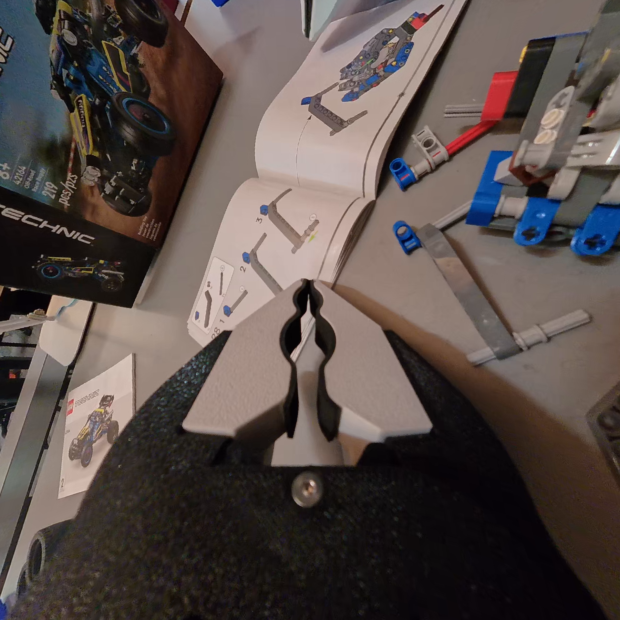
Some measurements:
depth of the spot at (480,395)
Approximately 10.3cm.

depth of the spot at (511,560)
Approximately 4.2cm.

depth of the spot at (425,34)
Approximately 14.7cm.

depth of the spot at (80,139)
Approximately 19.7cm.

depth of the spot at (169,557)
Approximately 4.2cm.

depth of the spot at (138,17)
Approximately 20.3cm.

